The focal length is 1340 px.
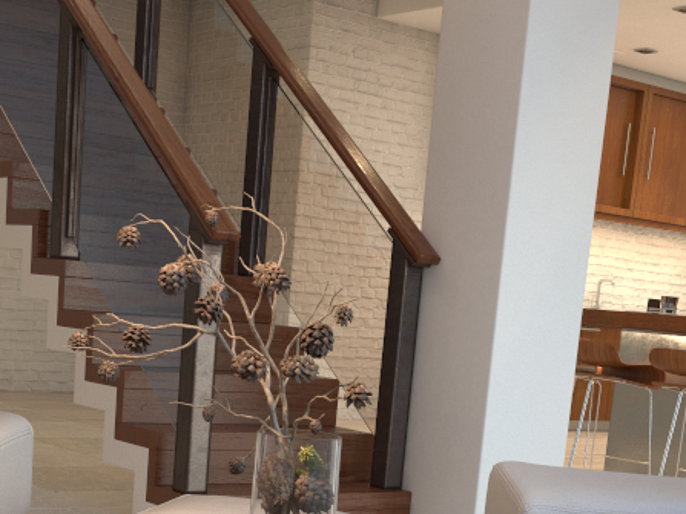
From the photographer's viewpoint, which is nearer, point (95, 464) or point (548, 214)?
point (548, 214)

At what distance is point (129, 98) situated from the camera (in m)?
4.95

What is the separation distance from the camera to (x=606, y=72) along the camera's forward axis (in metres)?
5.12

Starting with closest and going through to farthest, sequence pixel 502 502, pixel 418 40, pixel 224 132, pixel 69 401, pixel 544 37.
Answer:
pixel 502 502
pixel 544 37
pixel 224 132
pixel 69 401
pixel 418 40

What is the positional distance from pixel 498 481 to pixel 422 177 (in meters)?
7.43

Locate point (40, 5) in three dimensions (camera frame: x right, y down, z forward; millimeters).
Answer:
(-1199, -966, 5642)

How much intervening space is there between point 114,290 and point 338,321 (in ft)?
11.4

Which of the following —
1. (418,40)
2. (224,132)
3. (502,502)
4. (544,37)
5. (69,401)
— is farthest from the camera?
(418,40)

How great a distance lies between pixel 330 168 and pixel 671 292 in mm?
7317

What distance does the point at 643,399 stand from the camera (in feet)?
22.6

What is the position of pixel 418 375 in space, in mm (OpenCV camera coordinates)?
(285, 442, 5114)

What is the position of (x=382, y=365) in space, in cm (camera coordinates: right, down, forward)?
(15, 41, 513)

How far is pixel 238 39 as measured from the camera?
614 centimetres

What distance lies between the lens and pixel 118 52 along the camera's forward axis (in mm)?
5163

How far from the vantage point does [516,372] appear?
4.90 meters

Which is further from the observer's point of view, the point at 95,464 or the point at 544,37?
the point at 95,464

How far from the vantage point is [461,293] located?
498 centimetres

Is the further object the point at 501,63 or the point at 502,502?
the point at 501,63

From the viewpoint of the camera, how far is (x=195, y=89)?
6.38 meters

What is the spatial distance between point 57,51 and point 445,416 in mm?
2087

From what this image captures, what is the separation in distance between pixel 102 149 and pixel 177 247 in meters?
0.67

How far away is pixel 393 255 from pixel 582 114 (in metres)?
0.83

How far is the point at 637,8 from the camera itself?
9058mm
